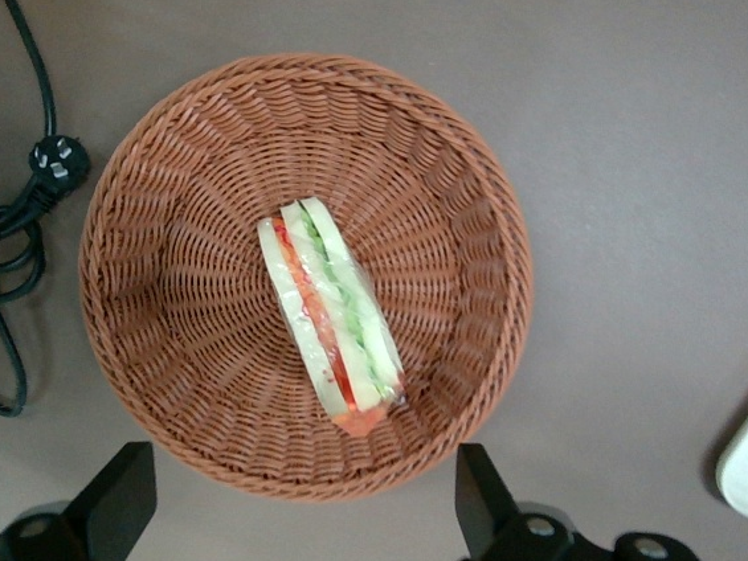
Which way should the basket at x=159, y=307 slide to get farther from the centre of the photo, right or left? Left
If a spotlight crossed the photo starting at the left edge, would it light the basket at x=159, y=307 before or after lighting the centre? Before
